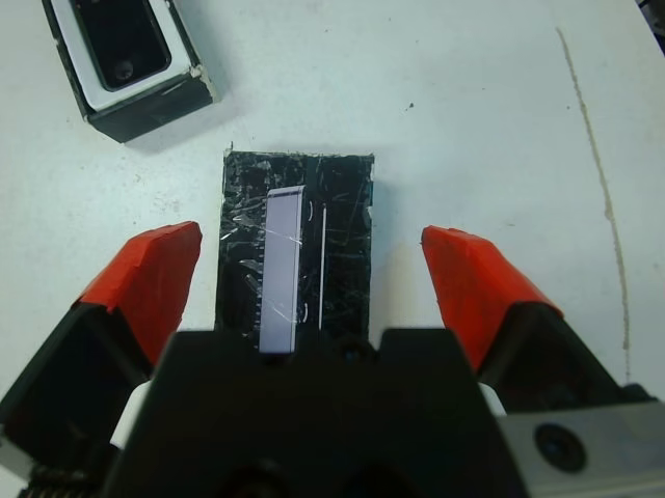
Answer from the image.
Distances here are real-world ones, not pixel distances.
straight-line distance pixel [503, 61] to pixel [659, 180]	83 mm
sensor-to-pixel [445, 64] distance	132 mm
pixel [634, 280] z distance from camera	125 mm
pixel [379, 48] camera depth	134 mm
